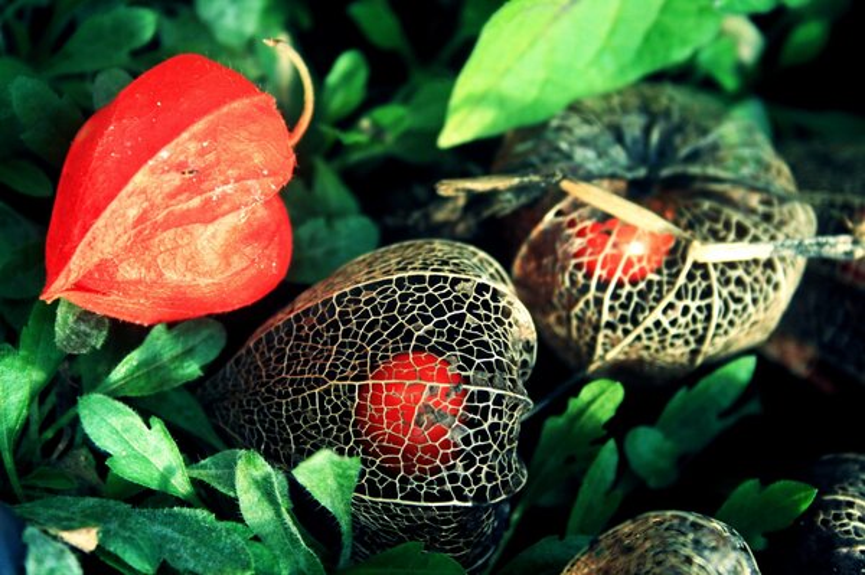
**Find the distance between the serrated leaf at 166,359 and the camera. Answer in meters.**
0.232

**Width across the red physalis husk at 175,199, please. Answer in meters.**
0.037

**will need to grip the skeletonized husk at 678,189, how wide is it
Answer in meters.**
0.047

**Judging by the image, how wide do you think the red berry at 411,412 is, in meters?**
0.014

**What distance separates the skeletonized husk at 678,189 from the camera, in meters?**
0.264

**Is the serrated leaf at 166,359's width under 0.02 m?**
Yes.

